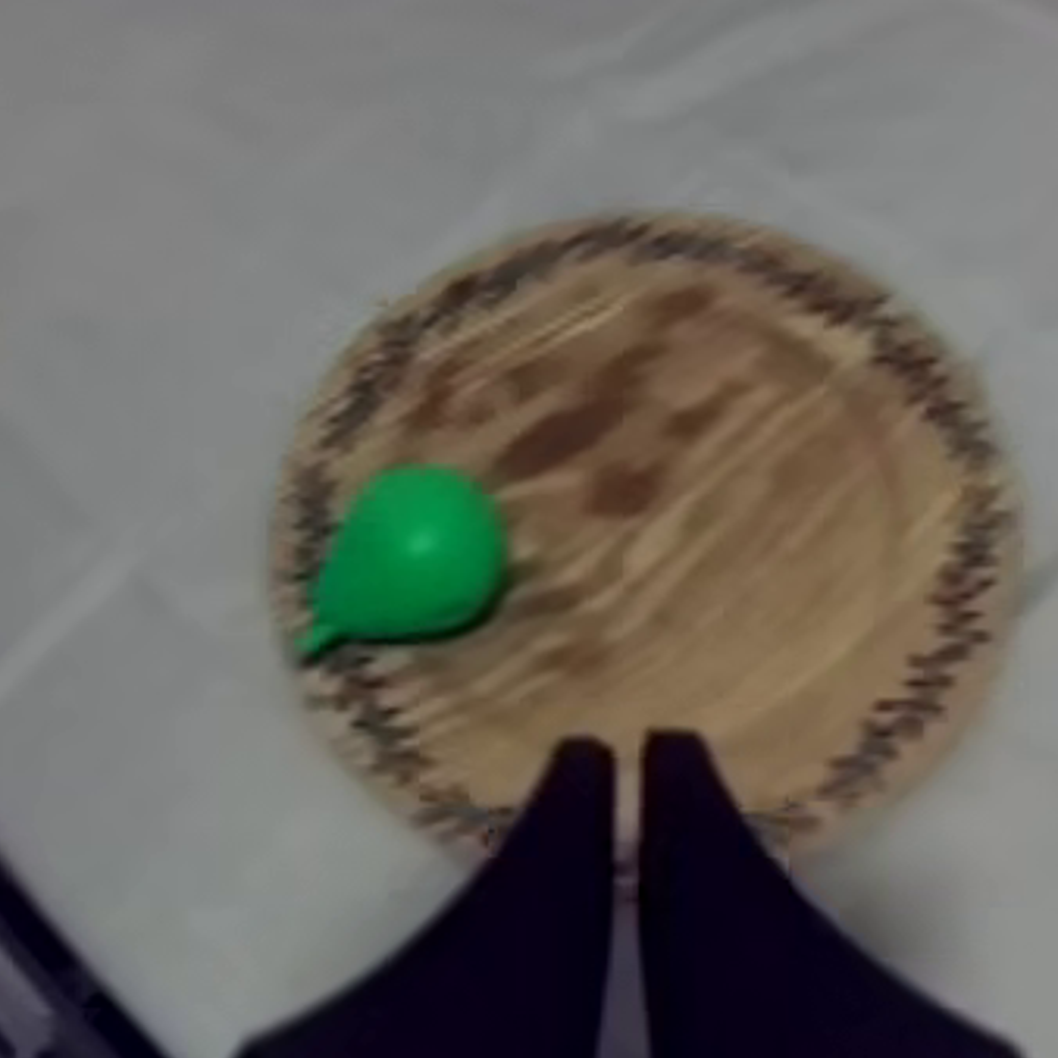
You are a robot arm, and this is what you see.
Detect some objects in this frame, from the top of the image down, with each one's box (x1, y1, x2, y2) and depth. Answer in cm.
round wooden board: [272, 213, 1017, 855], 49.6 cm
green balloon-shaped object: [297, 466, 507, 657], 43.5 cm

